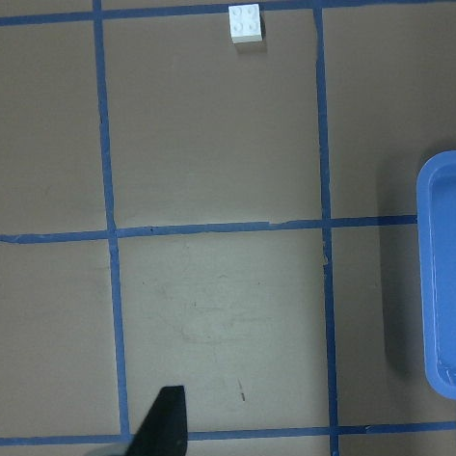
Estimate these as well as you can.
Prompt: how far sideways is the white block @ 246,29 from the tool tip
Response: 53 millimeters to the left

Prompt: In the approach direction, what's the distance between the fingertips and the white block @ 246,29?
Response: ~344 millimeters

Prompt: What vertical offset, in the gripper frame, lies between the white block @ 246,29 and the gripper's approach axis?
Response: 241 millimeters up

